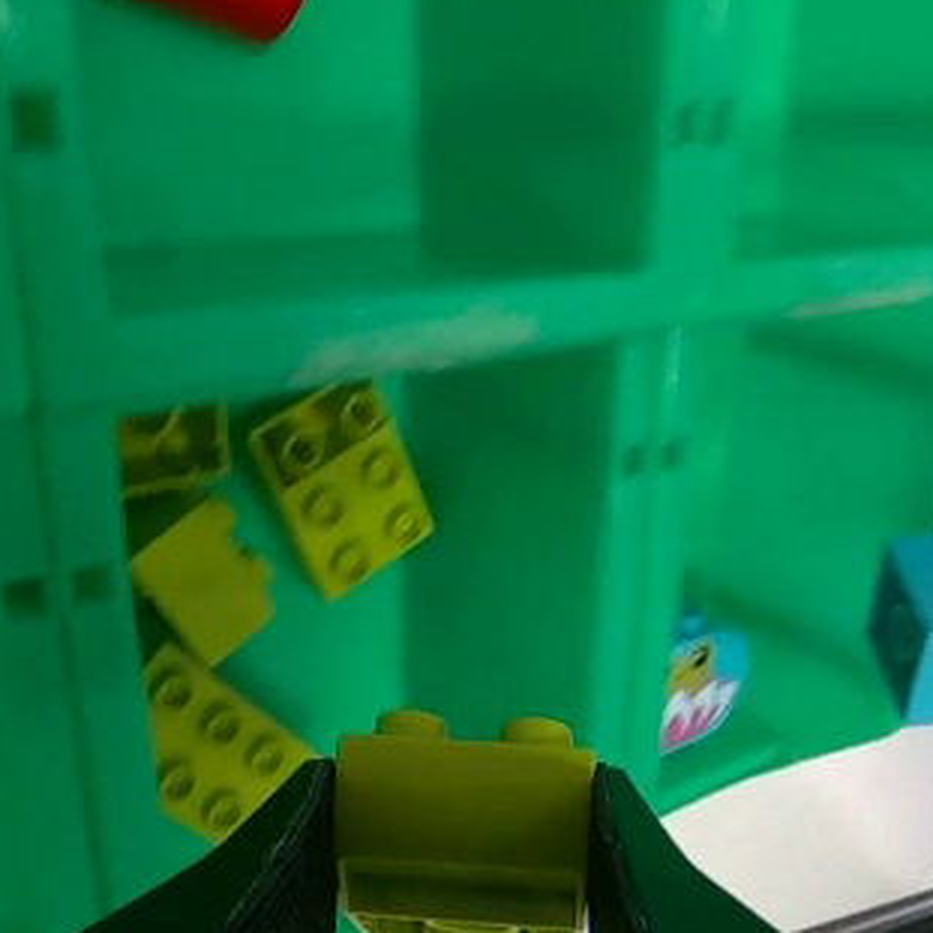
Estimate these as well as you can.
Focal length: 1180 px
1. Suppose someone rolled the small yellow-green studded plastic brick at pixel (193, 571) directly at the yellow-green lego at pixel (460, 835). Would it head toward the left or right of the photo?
Right.
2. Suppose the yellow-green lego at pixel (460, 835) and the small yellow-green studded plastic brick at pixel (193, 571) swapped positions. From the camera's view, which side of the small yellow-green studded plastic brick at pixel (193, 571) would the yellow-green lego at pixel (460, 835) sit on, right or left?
Left.
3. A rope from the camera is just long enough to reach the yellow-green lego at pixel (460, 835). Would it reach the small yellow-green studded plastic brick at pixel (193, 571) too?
No.
